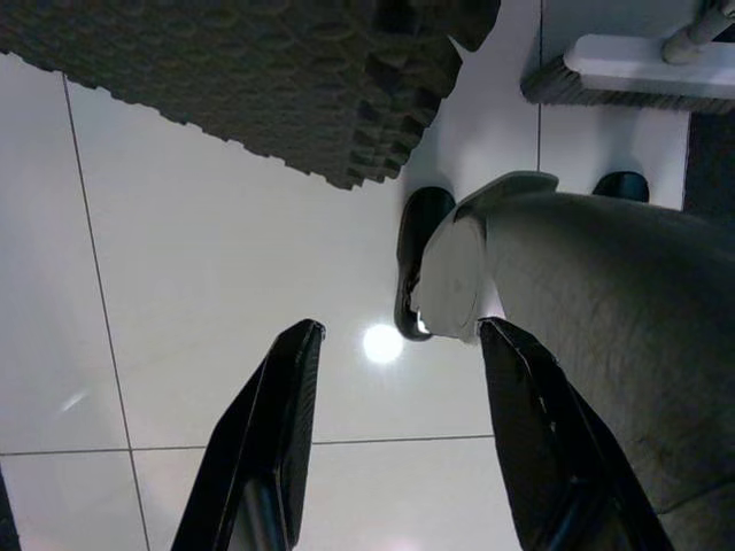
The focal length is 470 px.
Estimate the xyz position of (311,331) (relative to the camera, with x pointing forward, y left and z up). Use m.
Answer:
(0.101, 0.012, -0.012)

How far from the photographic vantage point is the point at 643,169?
524mm

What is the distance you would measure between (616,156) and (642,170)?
3.6cm

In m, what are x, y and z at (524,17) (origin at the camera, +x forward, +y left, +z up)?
(0.477, -0.162, 0.271)

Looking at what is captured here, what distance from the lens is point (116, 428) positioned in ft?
2.176

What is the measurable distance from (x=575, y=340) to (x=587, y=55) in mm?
460

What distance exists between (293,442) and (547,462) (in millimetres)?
41

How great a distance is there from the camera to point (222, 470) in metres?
0.069

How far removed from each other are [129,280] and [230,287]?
0.129 m

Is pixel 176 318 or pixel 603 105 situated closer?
pixel 603 105

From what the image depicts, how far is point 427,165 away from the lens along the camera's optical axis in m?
0.536

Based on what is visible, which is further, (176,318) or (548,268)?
(176,318)

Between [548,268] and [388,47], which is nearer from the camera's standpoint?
[388,47]

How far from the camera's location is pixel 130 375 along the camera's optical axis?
2.032ft

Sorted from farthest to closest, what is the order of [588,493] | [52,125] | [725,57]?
[52,125] > [725,57] > [588,493]

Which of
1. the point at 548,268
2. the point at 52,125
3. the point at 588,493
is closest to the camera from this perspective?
the point at 588,493

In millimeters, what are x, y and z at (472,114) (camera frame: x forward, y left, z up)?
(515, -116, 183)

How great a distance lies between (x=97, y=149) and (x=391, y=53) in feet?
1.776

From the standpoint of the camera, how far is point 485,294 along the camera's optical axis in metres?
0.229

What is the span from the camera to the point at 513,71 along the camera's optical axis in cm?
49.7

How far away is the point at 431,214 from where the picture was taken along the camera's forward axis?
1.731ft

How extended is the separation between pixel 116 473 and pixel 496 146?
0.668 m

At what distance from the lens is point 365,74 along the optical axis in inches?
5.64
